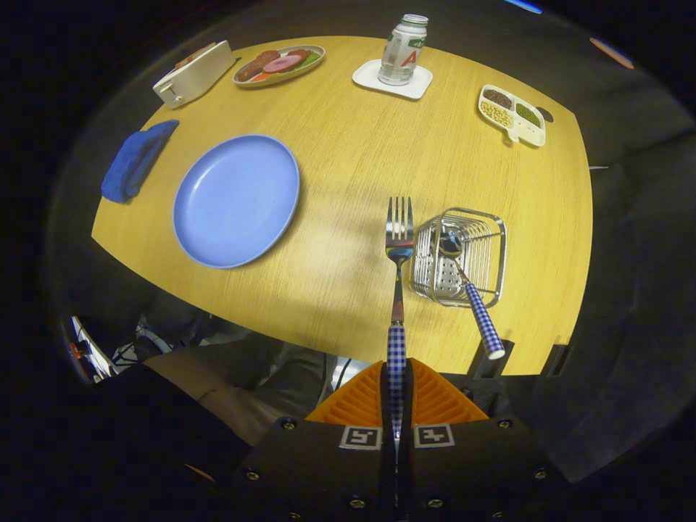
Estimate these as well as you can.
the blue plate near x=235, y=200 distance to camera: 30 cm
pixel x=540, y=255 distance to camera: 28 cm
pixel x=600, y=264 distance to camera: 30 cm
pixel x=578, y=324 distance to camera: 29 cm
